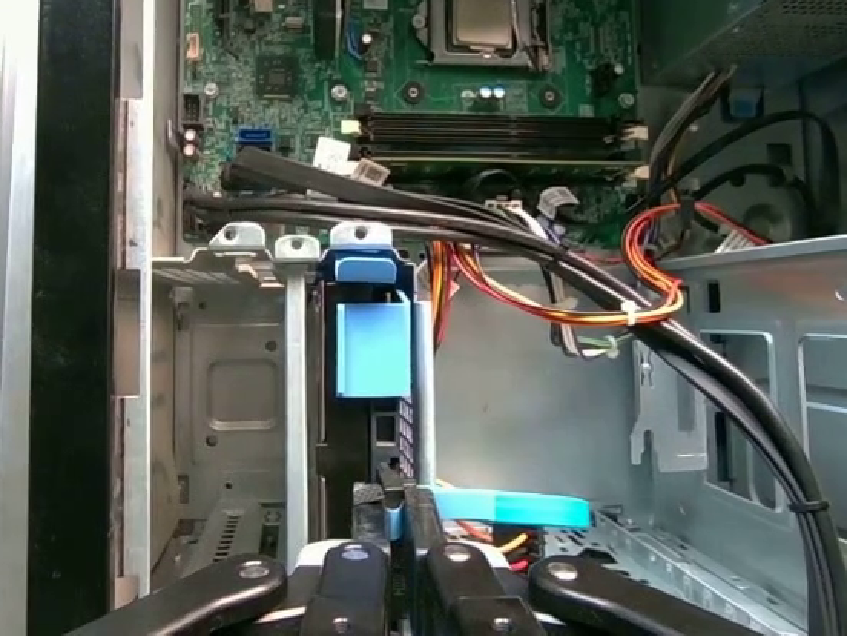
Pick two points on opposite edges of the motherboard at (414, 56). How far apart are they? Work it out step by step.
Real span: about 24.4 cm
Opposite edges: (184, 56), (636, 56)
Apparent span = 636 - 184 = 452 px
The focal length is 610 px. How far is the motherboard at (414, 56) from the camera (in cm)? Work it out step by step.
Distance = focal length * real span / apparent span = 610 * 24.4 / 452 = 32.9 cm
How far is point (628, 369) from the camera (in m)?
0.34
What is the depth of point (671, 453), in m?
0.28
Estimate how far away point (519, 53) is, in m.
0.32
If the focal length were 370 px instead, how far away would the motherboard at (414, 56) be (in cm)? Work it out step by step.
Distance = focal length * real span / apparent span = 370 * 24.4 / 452 = 20.0 cm
